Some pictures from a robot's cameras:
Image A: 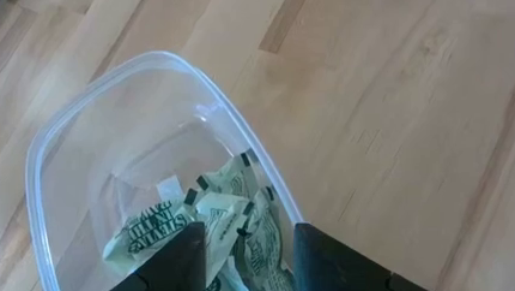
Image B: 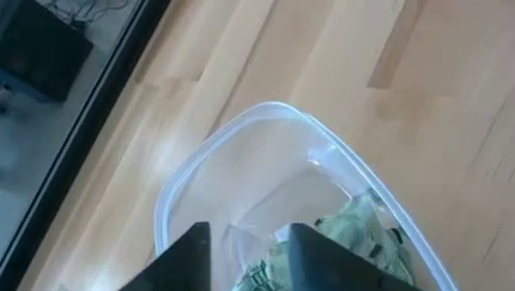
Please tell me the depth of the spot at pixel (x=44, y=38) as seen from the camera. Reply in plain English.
Roughly 2.193 m.
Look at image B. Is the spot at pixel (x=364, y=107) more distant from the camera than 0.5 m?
no
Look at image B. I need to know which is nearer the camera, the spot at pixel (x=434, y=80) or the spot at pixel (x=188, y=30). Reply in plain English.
Looks like the spot at pixel (x=434, y=80).
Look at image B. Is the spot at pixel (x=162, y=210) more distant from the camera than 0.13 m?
yes
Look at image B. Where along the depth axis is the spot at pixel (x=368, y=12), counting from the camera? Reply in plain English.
Approximately 0.231 m.
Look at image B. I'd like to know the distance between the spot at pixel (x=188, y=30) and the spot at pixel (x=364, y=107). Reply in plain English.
Roughly 0.181 m in a straight line.
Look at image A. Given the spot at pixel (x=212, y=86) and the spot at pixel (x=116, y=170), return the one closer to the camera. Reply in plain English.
Closer: the spot at pixel (x=212, y=86)
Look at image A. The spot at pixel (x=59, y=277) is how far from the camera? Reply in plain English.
0.190 m, roughly.
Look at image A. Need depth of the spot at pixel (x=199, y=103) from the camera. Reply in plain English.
I'd say 0.206 m.
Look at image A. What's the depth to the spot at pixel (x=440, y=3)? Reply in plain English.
Maybe 0.192 m.
